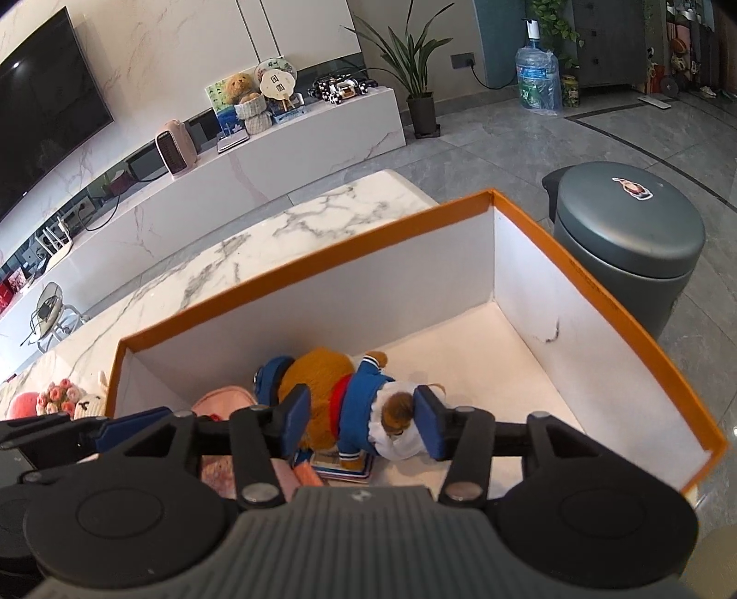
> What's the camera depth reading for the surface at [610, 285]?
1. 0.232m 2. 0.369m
2
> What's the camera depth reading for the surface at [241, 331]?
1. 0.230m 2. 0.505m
1
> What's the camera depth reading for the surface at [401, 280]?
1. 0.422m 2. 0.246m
2
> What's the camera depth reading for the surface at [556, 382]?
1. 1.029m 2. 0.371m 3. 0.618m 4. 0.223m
4
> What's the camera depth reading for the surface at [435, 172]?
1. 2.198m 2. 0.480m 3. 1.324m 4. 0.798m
3
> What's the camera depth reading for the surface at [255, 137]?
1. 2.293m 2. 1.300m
2
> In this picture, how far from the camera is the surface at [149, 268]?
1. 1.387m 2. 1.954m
1
